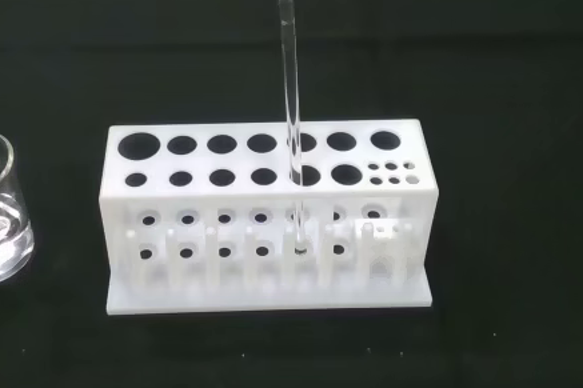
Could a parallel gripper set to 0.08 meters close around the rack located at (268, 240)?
no

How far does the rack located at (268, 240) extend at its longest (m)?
0.227 meters

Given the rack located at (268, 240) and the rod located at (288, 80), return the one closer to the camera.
the rod

